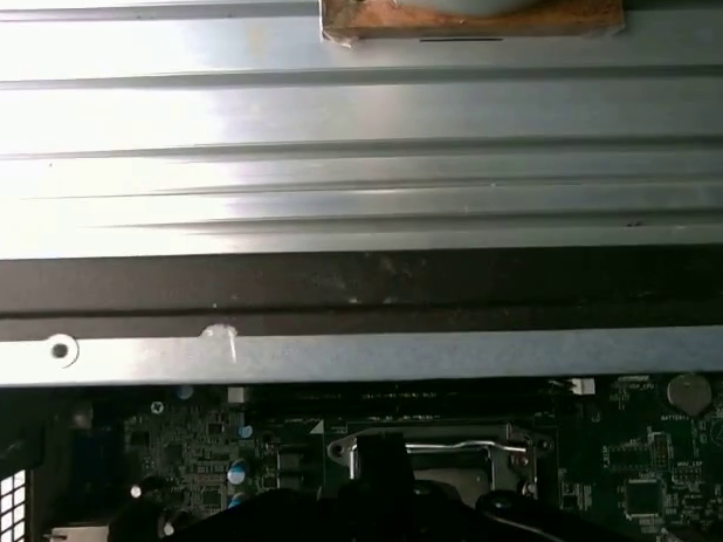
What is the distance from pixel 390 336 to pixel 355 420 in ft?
0.513

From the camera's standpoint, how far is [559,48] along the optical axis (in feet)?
0.820

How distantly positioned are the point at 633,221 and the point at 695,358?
210mm

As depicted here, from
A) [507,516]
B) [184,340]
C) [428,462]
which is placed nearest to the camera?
[184,340]

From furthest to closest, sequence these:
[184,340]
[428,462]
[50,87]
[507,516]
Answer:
[50,87] → [428,462] → [507,516] → [184,340]

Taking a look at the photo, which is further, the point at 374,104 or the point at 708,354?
the point at 374,104

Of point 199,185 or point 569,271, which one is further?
point 199,185

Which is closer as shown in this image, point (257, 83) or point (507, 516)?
point (507, 516)

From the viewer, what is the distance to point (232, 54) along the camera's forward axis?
0.803 feet

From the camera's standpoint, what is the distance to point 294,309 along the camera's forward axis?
0.066 meters

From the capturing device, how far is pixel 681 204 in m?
0.249

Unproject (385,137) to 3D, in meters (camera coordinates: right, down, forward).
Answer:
(0.013, -0.070, 0.245)

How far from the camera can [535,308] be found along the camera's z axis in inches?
2.62

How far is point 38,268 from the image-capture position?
65mm

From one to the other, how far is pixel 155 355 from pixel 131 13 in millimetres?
251

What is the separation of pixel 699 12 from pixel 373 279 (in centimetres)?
29.5

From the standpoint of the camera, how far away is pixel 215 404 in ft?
0.690

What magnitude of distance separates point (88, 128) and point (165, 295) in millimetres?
225

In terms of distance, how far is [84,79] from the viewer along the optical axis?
243 mm

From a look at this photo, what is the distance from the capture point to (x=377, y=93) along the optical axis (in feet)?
0.808

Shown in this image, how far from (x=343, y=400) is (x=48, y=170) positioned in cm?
19.5

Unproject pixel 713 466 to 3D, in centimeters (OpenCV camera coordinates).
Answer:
(16.2, 9.0, 21.3)

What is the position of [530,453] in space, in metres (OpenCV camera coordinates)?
(0.076, 0.082, 0.207)
